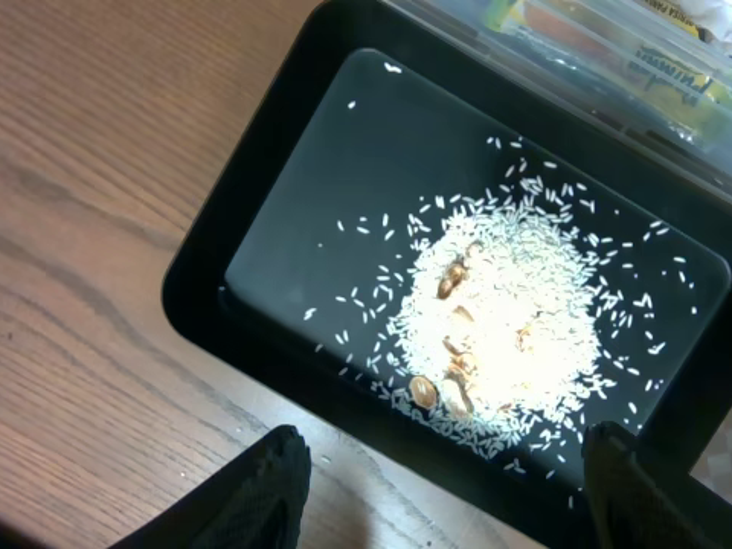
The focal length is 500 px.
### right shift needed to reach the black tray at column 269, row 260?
No.

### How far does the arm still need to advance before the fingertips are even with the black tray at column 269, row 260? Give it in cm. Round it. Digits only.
18

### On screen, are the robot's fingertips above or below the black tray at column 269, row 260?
Below.

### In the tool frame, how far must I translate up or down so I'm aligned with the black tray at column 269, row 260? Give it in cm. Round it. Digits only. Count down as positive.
4

